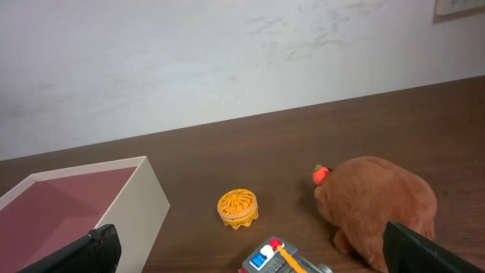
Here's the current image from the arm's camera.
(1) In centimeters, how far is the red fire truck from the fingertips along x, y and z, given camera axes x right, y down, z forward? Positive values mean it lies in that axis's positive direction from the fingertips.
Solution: (3.2, 5.8, 9.6)
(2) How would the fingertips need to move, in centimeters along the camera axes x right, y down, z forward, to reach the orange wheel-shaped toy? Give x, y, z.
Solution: (-0.9, 4.4, 23.1)
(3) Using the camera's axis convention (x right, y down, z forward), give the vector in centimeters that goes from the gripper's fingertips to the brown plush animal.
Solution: (11.8, 1.8, 13.2)
